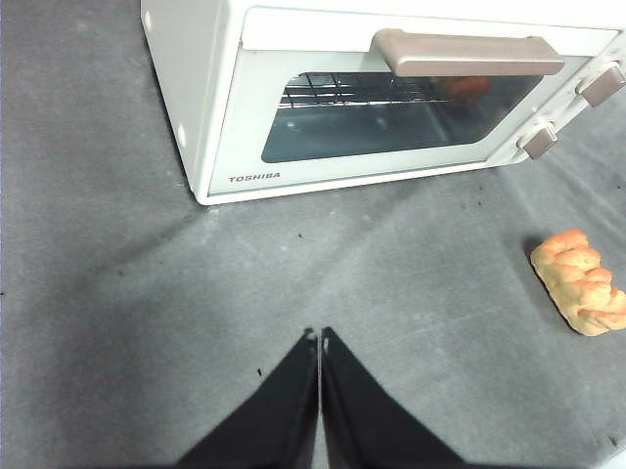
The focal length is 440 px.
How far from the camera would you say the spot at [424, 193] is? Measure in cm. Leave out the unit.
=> 46.6
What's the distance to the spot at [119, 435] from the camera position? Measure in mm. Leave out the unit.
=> 276
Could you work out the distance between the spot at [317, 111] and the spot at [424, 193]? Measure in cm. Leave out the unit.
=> 14.0
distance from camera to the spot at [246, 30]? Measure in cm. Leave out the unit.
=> 21.3
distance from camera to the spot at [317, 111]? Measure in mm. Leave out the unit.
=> 436
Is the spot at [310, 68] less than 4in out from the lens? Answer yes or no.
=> No.
